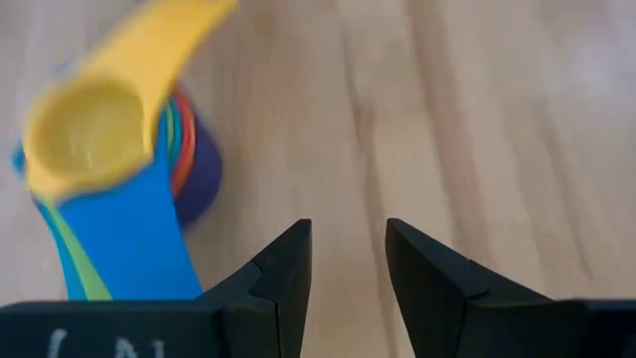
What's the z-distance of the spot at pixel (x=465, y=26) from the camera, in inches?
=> The spot at pixel (x=465, y=26) lies at roughly 8.7 in from the camera.
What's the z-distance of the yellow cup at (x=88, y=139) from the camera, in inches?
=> The yellow cup at (x=88, y=139) lies at roughly 5.7 in from the camera.
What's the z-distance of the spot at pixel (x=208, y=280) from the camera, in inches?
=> The spot at pixel (x=208, y=280) lies at roughly 7.3 in from the camera.
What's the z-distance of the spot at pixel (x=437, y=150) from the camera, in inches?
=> The spot at pixel (x=437, y=150) lies at roughly 7.9 in from the camera.
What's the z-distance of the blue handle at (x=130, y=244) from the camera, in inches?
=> The blue handle at (x=130, y=244) lies at roughly 5.1 in from the camera.
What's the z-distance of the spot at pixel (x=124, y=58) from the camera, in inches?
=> The spot at pixel (x=124, y=58) lies at roughly 5.7 in from the camera.
